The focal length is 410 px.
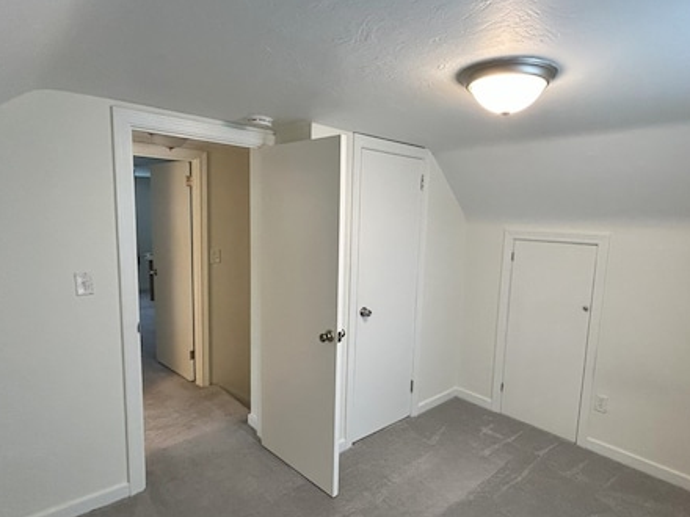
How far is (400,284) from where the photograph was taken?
295 cm

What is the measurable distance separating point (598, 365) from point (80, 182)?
3.18m

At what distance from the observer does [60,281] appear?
2.08 meters

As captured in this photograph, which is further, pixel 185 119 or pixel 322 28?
pixel 185 119

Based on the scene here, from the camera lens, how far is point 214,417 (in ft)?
10.5

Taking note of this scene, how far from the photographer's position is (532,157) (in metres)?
2.53

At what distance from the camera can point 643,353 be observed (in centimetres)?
241

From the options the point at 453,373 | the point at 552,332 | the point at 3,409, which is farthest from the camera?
the point at 453,373

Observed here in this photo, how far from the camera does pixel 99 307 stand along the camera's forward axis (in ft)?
7.17

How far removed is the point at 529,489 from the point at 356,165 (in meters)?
2.18

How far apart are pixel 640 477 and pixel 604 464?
20cm

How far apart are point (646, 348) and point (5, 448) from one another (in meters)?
3.44

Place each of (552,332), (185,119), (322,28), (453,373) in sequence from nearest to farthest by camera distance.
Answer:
(322,28) → (185,119) → (552,332) → (453,373)

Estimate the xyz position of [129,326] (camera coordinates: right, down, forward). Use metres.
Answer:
(-1.10, 0.36, 2.27)

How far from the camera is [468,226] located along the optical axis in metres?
3.35

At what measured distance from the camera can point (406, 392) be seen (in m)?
3.11

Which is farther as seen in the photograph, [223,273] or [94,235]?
[223,273]

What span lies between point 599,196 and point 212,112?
2334 millimetres

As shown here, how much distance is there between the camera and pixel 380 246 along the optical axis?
9.17 ft

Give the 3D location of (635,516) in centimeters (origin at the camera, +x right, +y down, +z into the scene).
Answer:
(155, 137, 202)

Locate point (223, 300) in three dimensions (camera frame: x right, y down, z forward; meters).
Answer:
(-1.00, 0.36, 3.60)

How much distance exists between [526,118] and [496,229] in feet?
4.07

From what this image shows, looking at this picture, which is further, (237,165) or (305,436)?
(237,165)
